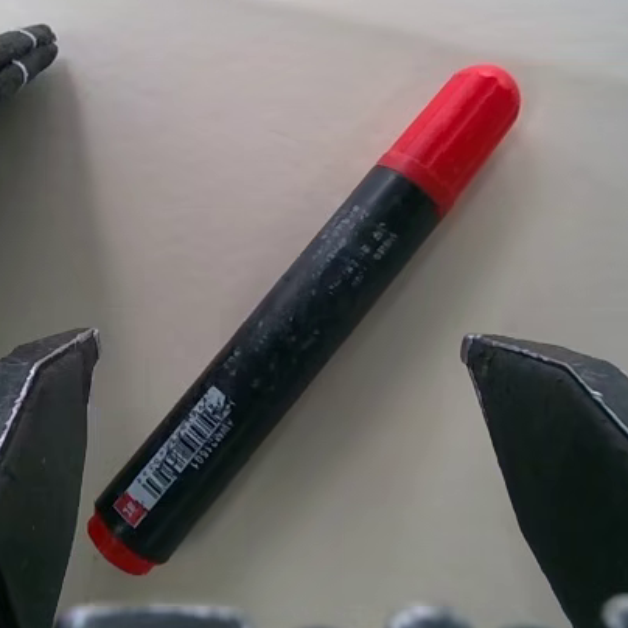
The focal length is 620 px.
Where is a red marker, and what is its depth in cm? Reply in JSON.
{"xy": [311, 307], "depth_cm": 11.9}
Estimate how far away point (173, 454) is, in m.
0.12
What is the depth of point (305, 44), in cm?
13.8
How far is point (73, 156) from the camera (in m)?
0.14
